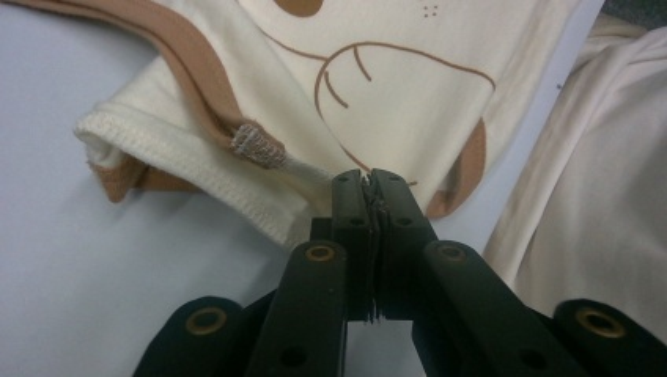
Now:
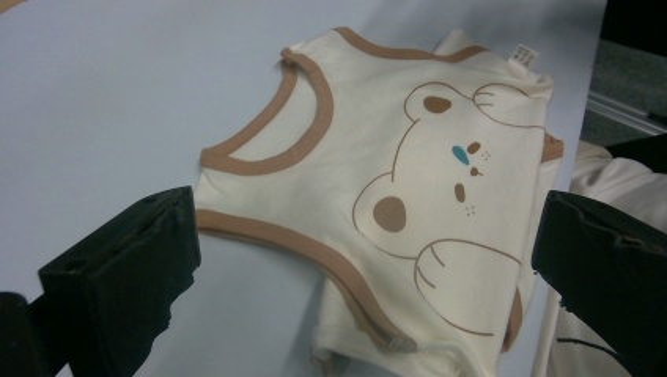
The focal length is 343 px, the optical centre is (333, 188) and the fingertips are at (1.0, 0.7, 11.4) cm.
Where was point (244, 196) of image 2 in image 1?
out of view
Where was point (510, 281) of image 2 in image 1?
[471, 107]
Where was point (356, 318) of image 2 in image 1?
[192, 114]
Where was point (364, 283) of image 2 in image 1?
[218, 68]
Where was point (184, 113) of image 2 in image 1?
out of view
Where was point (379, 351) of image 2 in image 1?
[216, 162]
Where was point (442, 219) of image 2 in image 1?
[383, 15]
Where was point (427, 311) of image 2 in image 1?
[321, 135]
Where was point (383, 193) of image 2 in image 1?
out of view
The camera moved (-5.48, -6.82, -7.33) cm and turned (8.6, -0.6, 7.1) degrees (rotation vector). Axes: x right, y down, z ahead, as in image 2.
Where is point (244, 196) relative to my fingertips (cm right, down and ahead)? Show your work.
In image 1: out of view, so can't triangulate
Depth ≈ 22.8 cm
Right of the camera = (x − centre x) × depth / focal length = (244 − 333) × 22.8 / 343 = -5.9 cm
Down from the camera = (y − centre y) × depth / focal length = (196 − 188) × 22.8 / 343 = 0.5 cm
Offset = (right, down, depth) − fingertips = (-5.9, 0.5, 22.8) − (1.0, 0.7, 11.4) = (-6.9, -0.2, 11.4) cm
Between the fingers? no
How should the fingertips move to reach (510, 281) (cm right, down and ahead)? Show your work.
In image 1: (471, 107)
Lens distortion: small
Corrected for the turn = (471, 107) rotated by (-8.6, 0.6, -7.1) degrees = (464, 143)
Shift in y = 143 − 281 = -138 px
Pixels from centre = 143 − 188 = -45 px
Depth = (focal length × move down − pixels from centre × move ahead) / shift = (343 × (-6.82) − (-45) × (-7.33)) / (-138) = (-2339.26 − 329.85) / (-138) = -2669.11 / (-138) = 19.3 cm
Right of the camera = (x − centre x) × depth / focal length = (510 − 333) × 19.3 / 343 = 10.0 cm
Down from the camera = (y − centre y) × depth / focal length = (281 − 188) × 19.3 / 343 = 5.2 cm
Offset = (right, down, depth) − fingertips = (10.0, 5.2, 19.3) − (1.0, 0.7, 11.4) = (9.0, 4.5, 7.9) cm
Between the fingers? no
